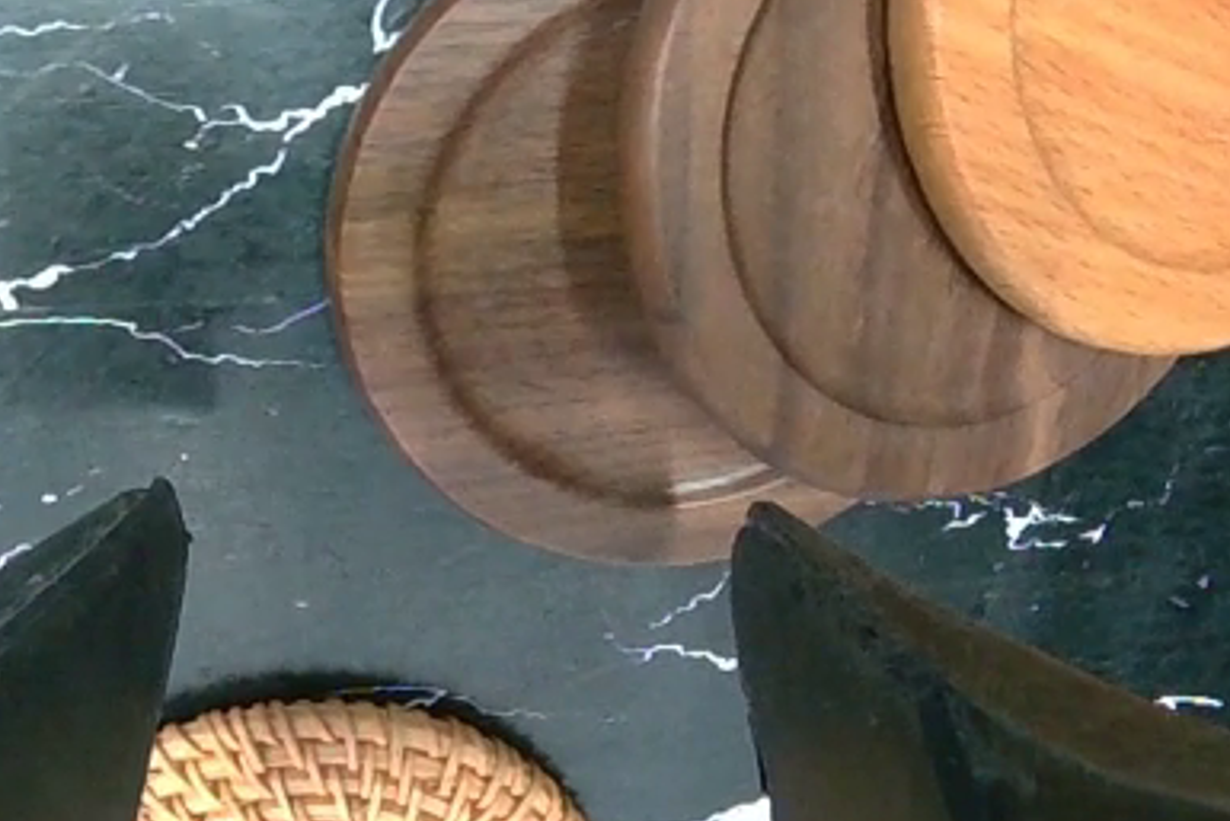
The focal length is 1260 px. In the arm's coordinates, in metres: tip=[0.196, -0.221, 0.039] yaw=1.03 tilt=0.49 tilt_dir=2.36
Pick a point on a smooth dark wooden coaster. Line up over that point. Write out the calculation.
Smooth dark wooden coaster: at (819, 314)
Going straight down, the gripper lands at: (436, 469)
Error right in the picture ≈ 0.043 m
Error up in the picture ≈ 0.026 m
Picture right, in the arm's axes = (cos(yaw), sin(yaw)) = (cos(1.03), sin(1.03)) = (0.515, 0.857)
Picture up, in the arm's axes = (-sin(yaw), cos(yaw)) = (-0.857, 0.515)
Move = error right × picture right + error up × picture up = 0.043 × (0.515, 0.857) + 0.026 × (-0.857, 0.515) = (0.000, 0.050) m
Goal = tip + move = (0.196, -0.221) + (0.000, 0.050) = (0.196, -0.171) m
Distance to move = √(0.000² + 0.050²) = 0.050 m
Lined up to begin with (within 0.02 m)? 0.050 ≥ 0.02, so no
